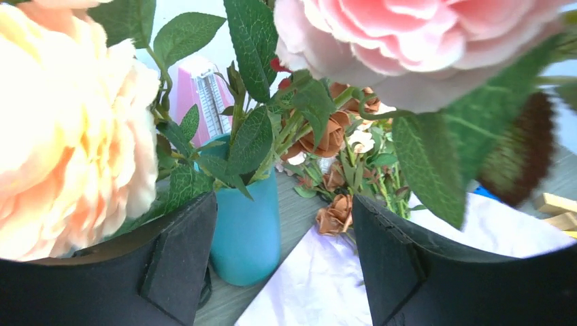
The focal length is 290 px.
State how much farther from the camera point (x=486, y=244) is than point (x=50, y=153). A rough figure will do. 379 mm
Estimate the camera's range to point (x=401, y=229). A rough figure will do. 95 mm
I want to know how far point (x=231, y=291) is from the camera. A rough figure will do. 394 mm
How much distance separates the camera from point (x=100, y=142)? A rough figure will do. 69 mm
